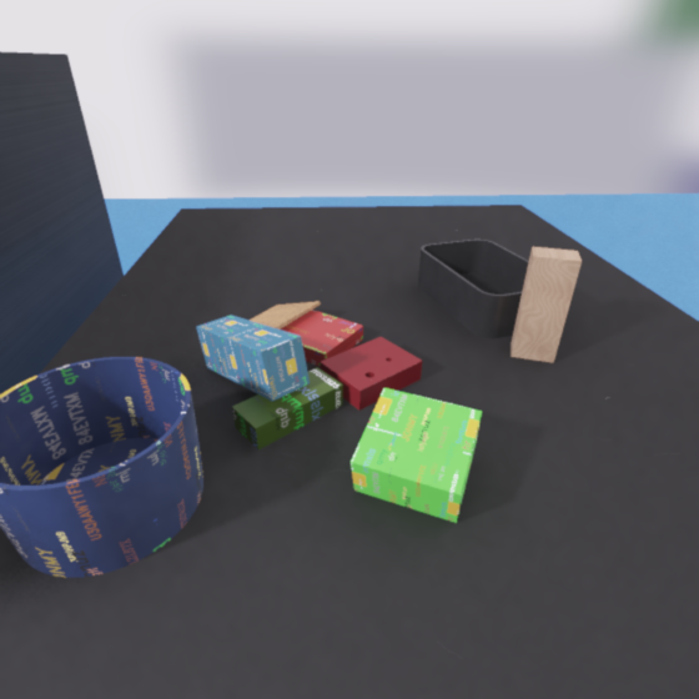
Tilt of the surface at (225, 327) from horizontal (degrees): 13
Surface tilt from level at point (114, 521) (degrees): 88
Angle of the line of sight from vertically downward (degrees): 59
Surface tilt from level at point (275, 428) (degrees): 90
